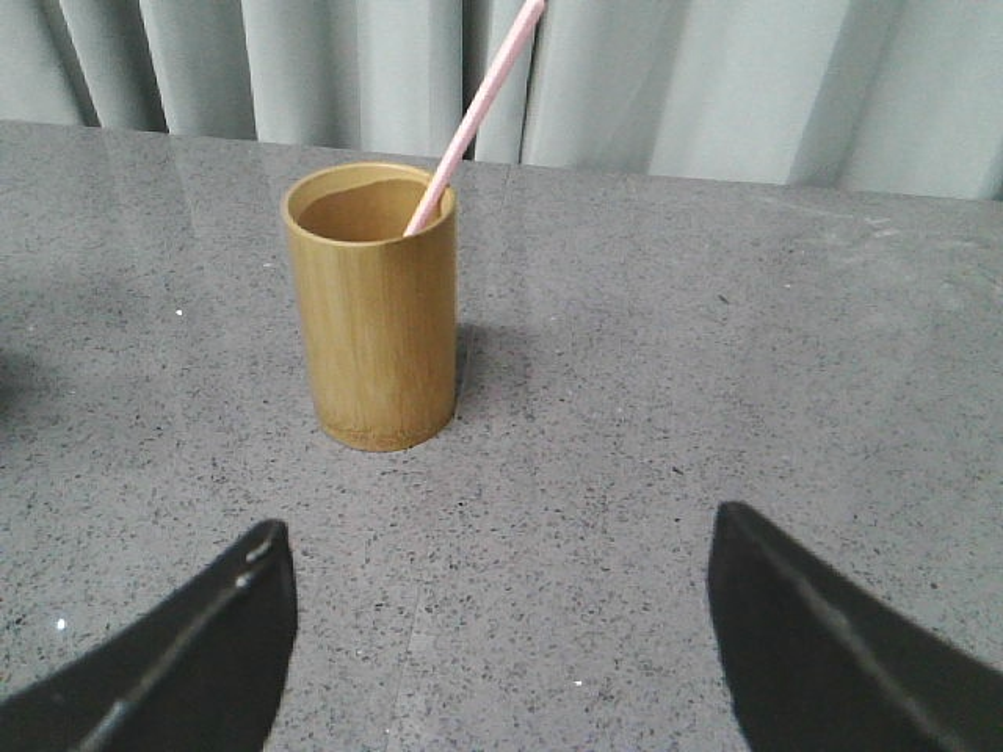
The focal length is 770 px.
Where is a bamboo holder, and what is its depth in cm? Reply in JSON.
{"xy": [373, 306], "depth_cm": 34.8}
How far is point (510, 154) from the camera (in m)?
0.70
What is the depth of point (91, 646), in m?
0.32
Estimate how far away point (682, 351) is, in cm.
49.3
